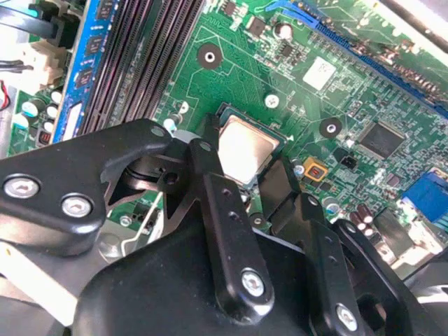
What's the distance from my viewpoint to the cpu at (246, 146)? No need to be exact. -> 0.15 m
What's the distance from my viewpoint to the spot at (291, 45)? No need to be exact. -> 0.13 m
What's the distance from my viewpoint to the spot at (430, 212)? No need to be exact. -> 0.15 m
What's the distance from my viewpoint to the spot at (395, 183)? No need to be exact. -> 0.17 m
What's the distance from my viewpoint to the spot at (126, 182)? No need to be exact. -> 0.10 m
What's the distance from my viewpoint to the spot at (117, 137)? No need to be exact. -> 0.09 m
